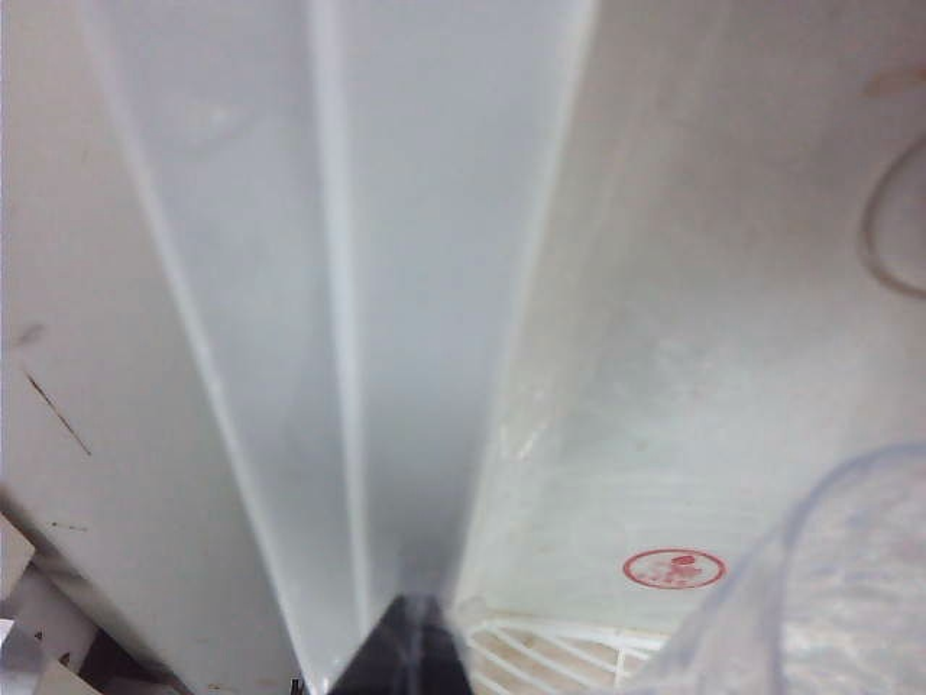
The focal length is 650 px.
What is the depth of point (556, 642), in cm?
20.2
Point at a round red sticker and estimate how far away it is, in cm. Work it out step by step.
Pixel: (674, 568)
Endpoints: (624, 566), (725, 572)
Apparent size = √((725 - 624)² + (572 - 566)²) = 101 px
Actual size ≈ 2.6 cm
Depth = focal length × actual size / apparent size = 650 × 2.6 / 101 = 16.7 cm
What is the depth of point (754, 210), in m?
0.09
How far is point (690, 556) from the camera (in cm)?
16.7
